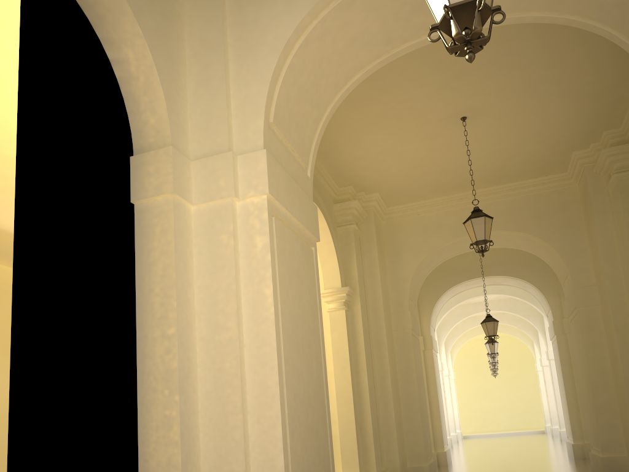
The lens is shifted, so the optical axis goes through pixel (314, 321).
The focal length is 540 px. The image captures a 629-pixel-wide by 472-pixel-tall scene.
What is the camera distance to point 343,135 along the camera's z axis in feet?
31.8

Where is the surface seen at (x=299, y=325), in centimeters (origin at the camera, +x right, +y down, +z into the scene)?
(-14, 3, 517)

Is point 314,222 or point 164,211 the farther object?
point 314,222

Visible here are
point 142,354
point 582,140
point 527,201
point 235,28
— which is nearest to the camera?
point 142,354

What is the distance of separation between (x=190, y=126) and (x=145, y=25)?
0.87 meters

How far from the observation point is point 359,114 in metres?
9.05

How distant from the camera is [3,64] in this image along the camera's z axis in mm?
7375

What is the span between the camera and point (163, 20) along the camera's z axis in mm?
4859

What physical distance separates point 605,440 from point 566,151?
600cm

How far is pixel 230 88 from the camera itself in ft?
16.7

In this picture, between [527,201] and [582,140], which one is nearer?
[582,140]

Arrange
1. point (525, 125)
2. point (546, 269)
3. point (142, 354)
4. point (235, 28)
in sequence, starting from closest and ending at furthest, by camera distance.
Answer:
1. point (142, 354)
2. point (235, 28)
3. point (525, 125)
4. point (546, 269)

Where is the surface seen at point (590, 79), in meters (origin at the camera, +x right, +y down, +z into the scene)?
(4.41, -3.87, 8.59)

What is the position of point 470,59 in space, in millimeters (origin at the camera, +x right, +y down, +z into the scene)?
(794, -1337, 2742)

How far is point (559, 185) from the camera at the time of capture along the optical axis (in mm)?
12102

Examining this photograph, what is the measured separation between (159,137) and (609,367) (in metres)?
10.3

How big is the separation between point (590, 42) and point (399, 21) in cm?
383

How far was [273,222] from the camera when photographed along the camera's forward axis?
16.1 feet

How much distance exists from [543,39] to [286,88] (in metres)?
4.52

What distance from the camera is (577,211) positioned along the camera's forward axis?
12.0 meters

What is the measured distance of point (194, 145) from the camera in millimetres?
5000

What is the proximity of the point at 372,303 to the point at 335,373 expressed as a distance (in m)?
2.06
